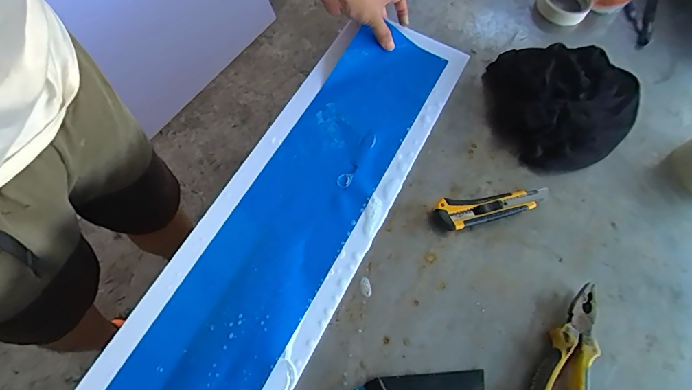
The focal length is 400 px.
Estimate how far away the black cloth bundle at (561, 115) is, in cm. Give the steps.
Edges: (484, 95), (640, 95)
Physical size parallel to the image plane ≈ 23.4 cm
Apparent size = 640 - 484 = 156 px
Distance = focal length * physical size / apparent size = 400 * 23.4 / 156 = 60.0 cm
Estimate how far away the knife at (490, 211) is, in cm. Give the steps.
Edges: (433, 210), (545, 198)
Physical size parallel to the image plane ≈ 15.0 cm
Apparent size = sqrt((545 - 433)^2 + (210 - 198)^2) = 113 px
Distance = focal length * physical size / apparent size = 400 * 15.0 / 113 = 53.1 cm
